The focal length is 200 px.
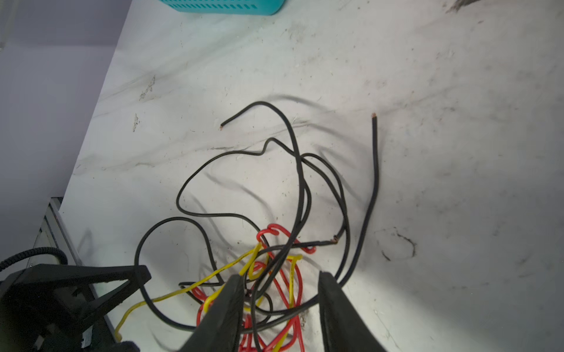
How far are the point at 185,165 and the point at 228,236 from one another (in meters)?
0.103

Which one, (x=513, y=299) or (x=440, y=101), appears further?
(x=440, y=101)

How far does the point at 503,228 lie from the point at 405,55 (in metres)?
0.118

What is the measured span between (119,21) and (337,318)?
1.975 ft

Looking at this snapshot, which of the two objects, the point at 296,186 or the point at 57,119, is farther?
the point at 57,119

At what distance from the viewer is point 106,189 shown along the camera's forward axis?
32.6cm

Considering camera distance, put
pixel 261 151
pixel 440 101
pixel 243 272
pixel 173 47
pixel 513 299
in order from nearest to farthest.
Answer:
pixel 513 299 < pixel 440 101 < pixel 243 272 < pixel 261 151 < pixel 173 47

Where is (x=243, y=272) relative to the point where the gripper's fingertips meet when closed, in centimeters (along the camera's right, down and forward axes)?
(-2.7, 2.6, 6.4)

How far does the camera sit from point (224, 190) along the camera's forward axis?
206mm

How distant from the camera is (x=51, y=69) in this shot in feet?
1.204

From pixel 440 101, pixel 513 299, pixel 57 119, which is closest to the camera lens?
pixel 513 299

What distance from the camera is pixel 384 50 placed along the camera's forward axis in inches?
5.95

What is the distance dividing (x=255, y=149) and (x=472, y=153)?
0.520 ft

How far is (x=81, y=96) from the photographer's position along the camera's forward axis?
0.411m

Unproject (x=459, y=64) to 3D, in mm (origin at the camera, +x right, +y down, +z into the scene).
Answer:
(117, -64, 128)

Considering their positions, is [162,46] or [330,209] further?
[162,46]

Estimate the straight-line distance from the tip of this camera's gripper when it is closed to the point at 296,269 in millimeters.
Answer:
69

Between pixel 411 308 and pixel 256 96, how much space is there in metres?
0.201

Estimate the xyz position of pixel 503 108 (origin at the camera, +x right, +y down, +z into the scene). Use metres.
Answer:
(0.132, -0.033, 0.115)

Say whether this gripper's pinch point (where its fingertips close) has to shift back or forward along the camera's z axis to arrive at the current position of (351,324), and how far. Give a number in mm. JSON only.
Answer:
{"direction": "back", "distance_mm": 31}

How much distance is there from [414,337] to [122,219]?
1.166ft

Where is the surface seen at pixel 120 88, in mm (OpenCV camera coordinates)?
(-283, -137, 354)

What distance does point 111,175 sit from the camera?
0.324 meters

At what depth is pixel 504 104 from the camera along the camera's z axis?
0.378ft

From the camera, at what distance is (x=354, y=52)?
0.162 metres

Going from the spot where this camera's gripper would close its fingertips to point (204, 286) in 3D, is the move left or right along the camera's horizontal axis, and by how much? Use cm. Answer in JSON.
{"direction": "left", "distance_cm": 7.1}

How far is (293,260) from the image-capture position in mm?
153
